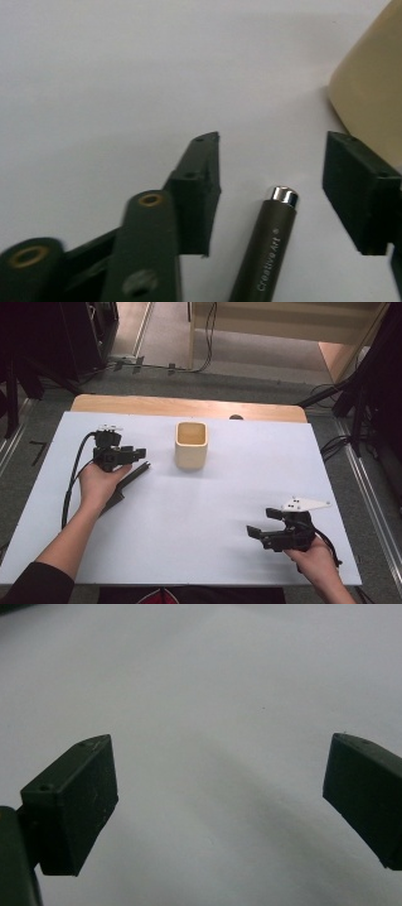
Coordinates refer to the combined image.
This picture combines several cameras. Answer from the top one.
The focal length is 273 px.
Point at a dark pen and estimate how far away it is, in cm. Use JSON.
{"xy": [263, 258], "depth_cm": 12.7}
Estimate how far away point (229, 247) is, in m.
0.14
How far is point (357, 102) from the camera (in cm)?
18.2
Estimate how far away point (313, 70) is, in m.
0.23
